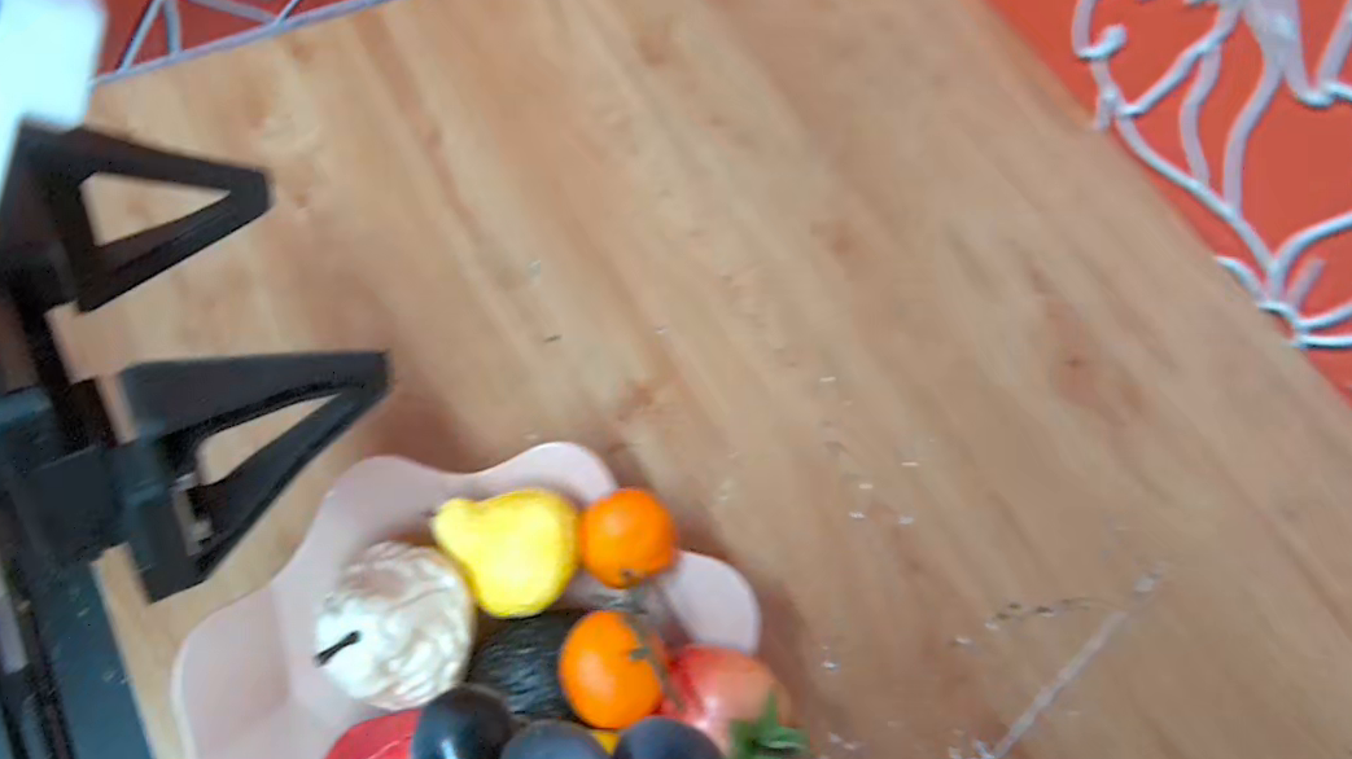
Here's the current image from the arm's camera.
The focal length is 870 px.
Excluding the object nearer the left edge of the view, which one remains, the dark avocado or the strawberry at (727,696)? Answer: The strawberry.
If a box is put right beside the dark avocado on its right-hand side in the picture, is it horizontally closer to the strawberry at (727,696) than the dark avocado is? Answer: Yes.
Using the usual image convention with the origin at the top-left corner, which has a greater row index: the yellow lemon or the dark avocado? Answer: The dark avocado.
